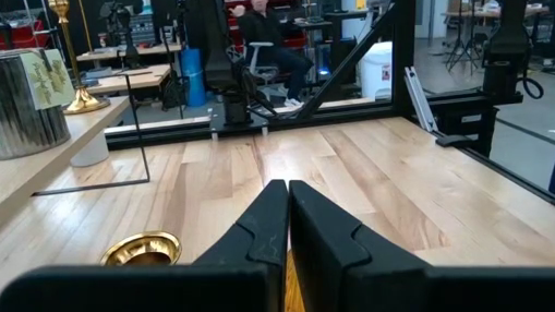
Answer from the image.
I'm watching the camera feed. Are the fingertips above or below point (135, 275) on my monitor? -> The fingertips appear above point (135, 275) in the image.
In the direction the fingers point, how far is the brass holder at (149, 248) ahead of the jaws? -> 23.6 centimeters or so.
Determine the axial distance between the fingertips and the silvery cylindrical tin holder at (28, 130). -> Something like 20.0 centimeters.
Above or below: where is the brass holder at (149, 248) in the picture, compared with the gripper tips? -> In the picture, the brass holder at (149, 248) is below the gripper tips.
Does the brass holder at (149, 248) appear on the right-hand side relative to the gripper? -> No
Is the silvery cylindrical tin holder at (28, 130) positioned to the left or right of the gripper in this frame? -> That's left.
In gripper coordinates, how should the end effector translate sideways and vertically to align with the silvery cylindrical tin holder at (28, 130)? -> Shift 21.5 centimeters left and 4.6 centimeters down.
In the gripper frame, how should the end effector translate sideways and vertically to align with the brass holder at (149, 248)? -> It's 13.2 centimeters left and 19.9 centimeters down.
